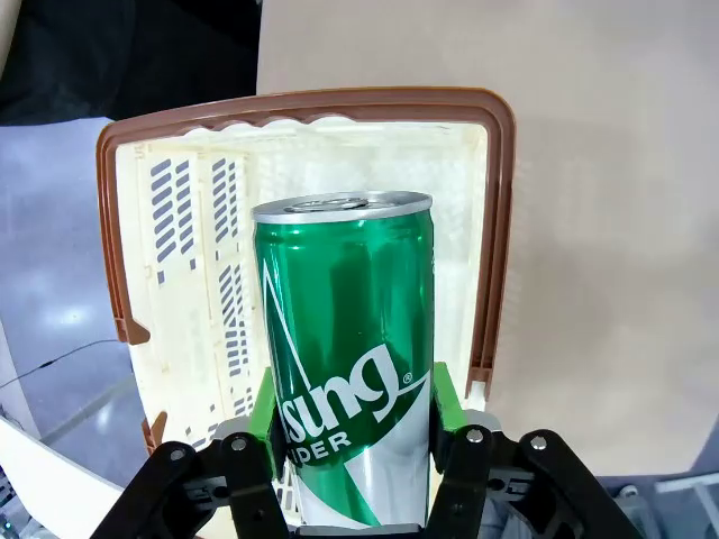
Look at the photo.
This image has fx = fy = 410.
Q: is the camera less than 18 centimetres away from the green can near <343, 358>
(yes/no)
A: yes
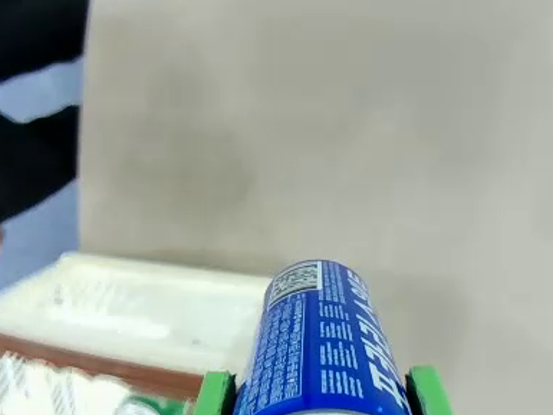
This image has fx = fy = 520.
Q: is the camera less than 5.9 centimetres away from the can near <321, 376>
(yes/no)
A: no
